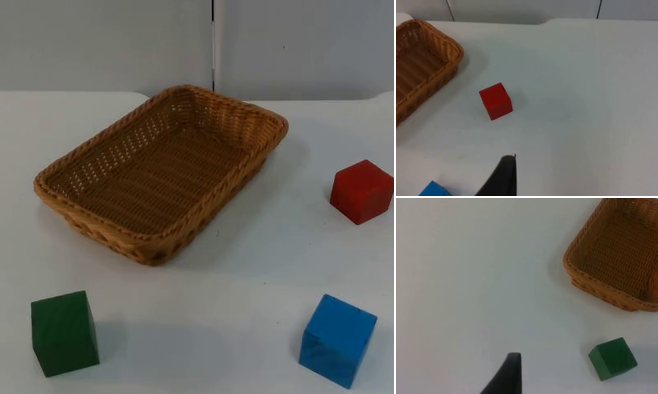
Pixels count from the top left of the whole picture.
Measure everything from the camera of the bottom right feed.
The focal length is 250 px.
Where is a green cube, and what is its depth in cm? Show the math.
Location: (613, 358)
Endpoints: (594, 367), (630, 349)
Size in the image = √((630 − 594)² + (367 − 349)²) = 40 px
Real size ≈ 6.5 cm
Depth = focal length × real size ÷ size in the image = 250 × 6.5 ÷ 40 = 40.6 cm
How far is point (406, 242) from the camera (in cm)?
53.3
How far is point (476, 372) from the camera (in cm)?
41.0
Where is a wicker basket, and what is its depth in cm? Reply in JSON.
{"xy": [580, 271], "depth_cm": 44.4}
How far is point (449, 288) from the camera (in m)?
0.485
